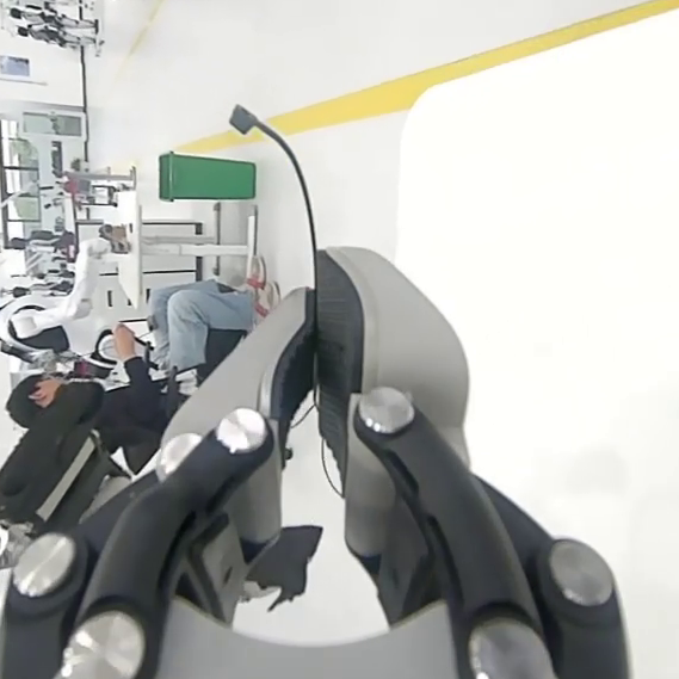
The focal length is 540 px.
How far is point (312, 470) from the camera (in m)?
2.34
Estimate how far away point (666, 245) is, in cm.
30.6
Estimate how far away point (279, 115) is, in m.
2.47
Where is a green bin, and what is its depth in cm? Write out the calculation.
Position in the image: (184, 177)
Edge pixels: (160, 176), (254, 176)
Size in the image = 254 - 160 = 94 px
Actual size ≈ 47.8 cm
Depth = focal length * actual size / size in the image = 540 * 47.8 / 94 = 274.6 cm
